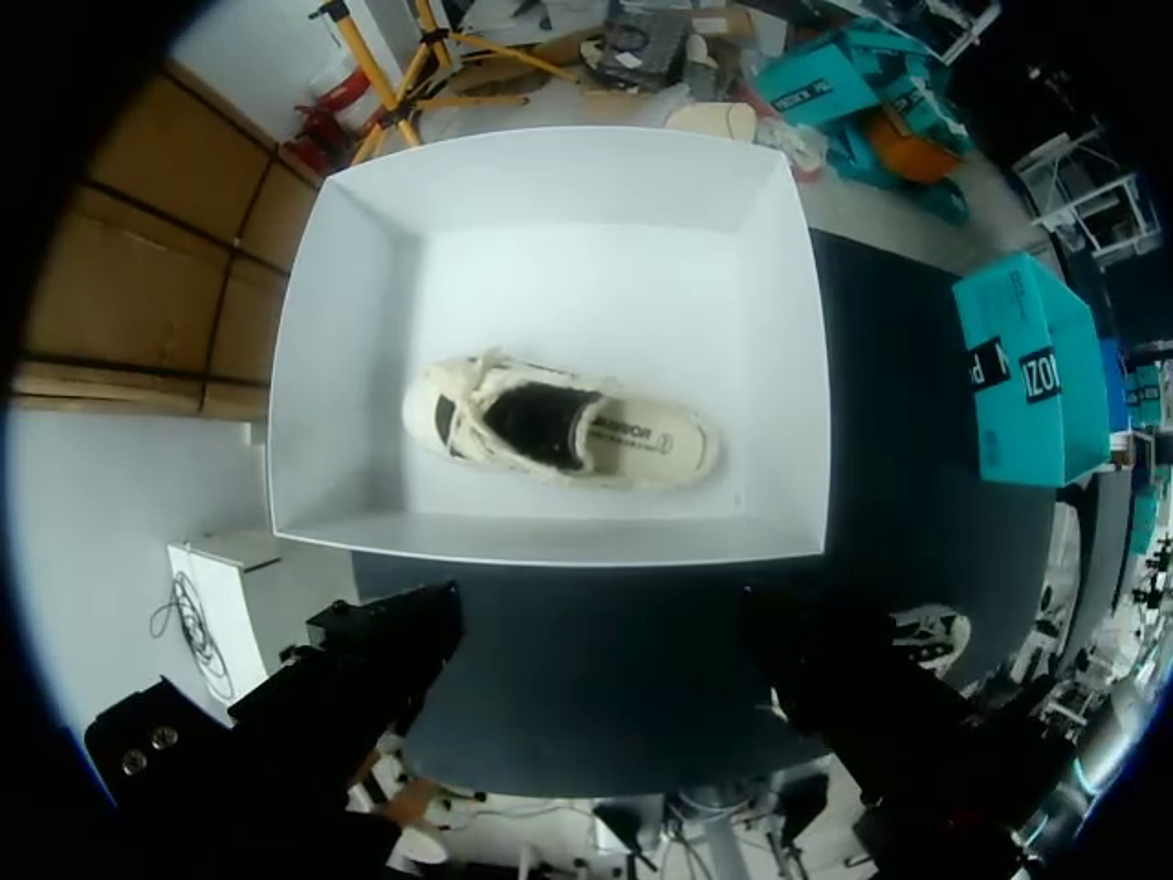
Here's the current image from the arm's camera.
Query: With the gripper opened to 0.03 metres, will the shoe near x=499, y=411 fit between the fingers?
A. No B. Yes
Result: A
Query: Of the two, the shoebox near x=547, y=246 and the shoe near x=499, y=411, which one is farther back?
A. the shoe B. the shoebox
Result: B
